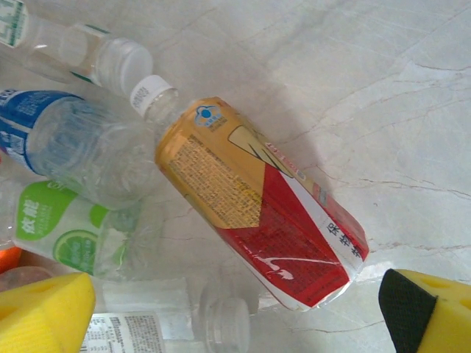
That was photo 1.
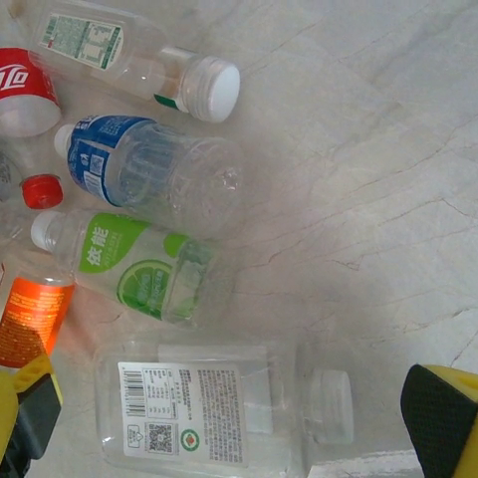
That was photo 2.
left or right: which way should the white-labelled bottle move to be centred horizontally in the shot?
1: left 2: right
2
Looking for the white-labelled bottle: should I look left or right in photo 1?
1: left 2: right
1
